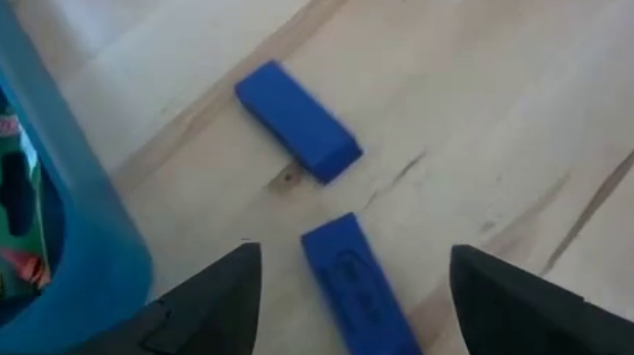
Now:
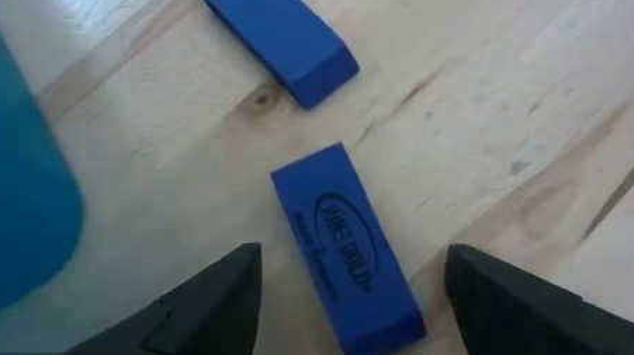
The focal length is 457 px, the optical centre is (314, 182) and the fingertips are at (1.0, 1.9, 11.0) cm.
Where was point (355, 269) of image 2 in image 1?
[367, 308]
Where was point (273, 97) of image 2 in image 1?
[296, 175]
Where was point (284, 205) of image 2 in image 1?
[311, 262]
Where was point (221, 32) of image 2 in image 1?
[254, 124]
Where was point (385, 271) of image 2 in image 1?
[389, 309]
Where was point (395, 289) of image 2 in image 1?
[397, 323]
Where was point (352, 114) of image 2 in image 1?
[359, 187]
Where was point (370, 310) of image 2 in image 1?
[379, 339]
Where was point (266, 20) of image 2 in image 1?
[291, 116]
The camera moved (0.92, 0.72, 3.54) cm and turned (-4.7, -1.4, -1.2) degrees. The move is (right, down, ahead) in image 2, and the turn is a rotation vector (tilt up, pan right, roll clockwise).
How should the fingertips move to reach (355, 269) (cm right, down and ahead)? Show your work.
Same point in image 1: (367, 308)
Lens distortion: small
Corrected for the turn = (367, 308) rotated by (4.7, 1.4, 1.2) degrees = (375, 270)
Disparity in x = 375 - 355 = 20 px
Pixels from centre = 375 - 314 = 61 px
Depth = (focal length * move right - pixels from centre * move ahead) / disparity = (457 * 0.92 - 61 * 3.54) / 20 = (420.44 - 215.94) / 20 = 204.5 / 20 = 10.2 cm
Right of the camera = (x - centre x) * depth / focal length = (355 - 314) * 10.2 / 457 = 0.9 cm
Down from the camera = (y - centre y) * depth / focal length = (269 - 182) * 10.2 / 457 = 1.9 cm
From the fingertips = (right, down, depth) - fingertips = (0.9, 1.9, 10.2) - (1.0, 1.9, 11.0) = (-0.1, 0.0, -0.8) cm
If I closed now, would that point be between the fingertips? yes
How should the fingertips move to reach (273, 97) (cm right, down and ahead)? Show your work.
Same point in image 1: (296, 175)
Lens distortion: small
Corrected for the turn = (296, 175) rotated by (4.7, 1.4, 1.2) degrees = (308, 137)
Disparity in y = 137 - 97 = 40 px
Pixels from centre = 137 - 182 = -45 px
Depth = (focal length * move down - pixels from centre * move ahead) / disparity = (457 * 0.72 - (-45) * 3.54) / 40 = (329.04 - (-159.3)) / 40 = 488.34 / 40 = 12.2 cm
Right of the camera = (x - centre x) * depth / focal length = (273 - 314) * 12.2 / 457 = -1.1 cm
Down from the camera = (y - centre y) * depth / focal length = (97 - 182) * 12.2 / 457 = -2.3 cm
From the fingertips = (right, down, depth) - fingertips = (-1.1, -2.3, 12.2) - (1.0, 1.9, 11.0) = (-2.1, -4.2, 1.2) cm
If I closed now, would that point be between the fingertips? no
